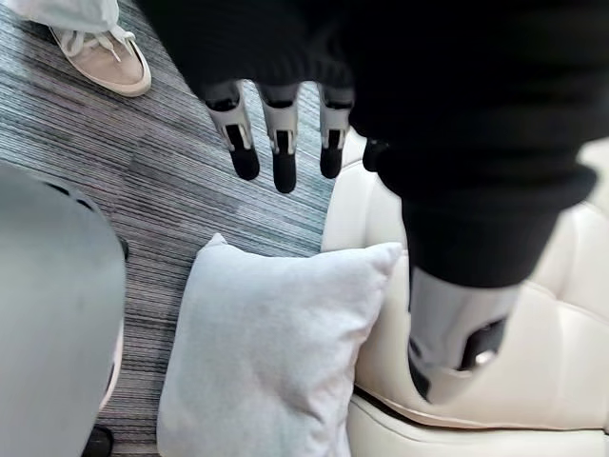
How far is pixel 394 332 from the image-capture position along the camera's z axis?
0.38 m

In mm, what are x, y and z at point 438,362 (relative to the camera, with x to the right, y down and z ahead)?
(35, 35, 80)

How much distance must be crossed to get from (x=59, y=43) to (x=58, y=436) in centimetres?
64.7

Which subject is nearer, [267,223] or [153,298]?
[153,298]

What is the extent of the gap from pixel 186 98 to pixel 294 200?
11.96 inches

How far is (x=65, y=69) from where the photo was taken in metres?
0.49

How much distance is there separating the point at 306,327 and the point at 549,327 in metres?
0.39

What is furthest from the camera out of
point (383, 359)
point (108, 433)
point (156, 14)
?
point (108, 433)

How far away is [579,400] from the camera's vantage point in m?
0.50

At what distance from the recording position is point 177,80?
0.58 m

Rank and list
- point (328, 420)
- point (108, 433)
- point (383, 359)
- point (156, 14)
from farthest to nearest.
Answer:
point (108, 433)
point (383, 359)
point (328, 420)
point (156, 14)

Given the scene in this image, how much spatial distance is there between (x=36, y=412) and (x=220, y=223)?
1.738 ft

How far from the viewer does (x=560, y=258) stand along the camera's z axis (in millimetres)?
473

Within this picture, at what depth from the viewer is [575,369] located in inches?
19.38

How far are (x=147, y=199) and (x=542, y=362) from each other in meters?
0.71

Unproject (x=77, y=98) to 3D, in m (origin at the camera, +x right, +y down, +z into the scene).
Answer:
(-0.406, -0.238, 0.498)

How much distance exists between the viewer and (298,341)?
0.34 m

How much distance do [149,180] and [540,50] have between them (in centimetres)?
61.0

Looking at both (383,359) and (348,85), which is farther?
(383,359)

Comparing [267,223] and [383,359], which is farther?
[267,223]

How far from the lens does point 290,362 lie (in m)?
0.34

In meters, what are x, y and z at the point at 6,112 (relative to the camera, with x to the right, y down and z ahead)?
(-0.486, -0.195, 0.450)

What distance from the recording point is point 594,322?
1.774 ft
